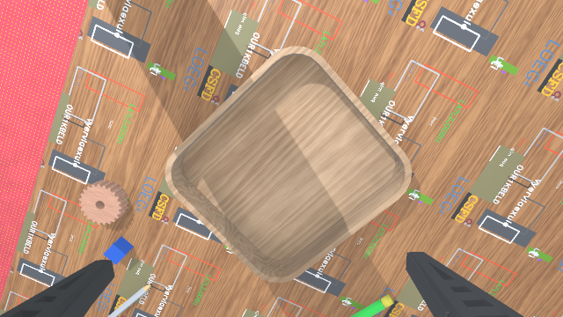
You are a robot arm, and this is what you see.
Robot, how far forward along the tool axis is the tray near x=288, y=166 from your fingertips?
11.3 inches

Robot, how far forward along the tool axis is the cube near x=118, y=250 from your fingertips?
10.9 inches

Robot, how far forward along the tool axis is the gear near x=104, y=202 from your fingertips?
11.1 inches

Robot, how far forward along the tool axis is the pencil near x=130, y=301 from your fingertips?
11.4 inches

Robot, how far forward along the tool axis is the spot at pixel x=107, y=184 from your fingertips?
11.3 inches

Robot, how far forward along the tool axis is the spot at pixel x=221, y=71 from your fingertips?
11.6 inches

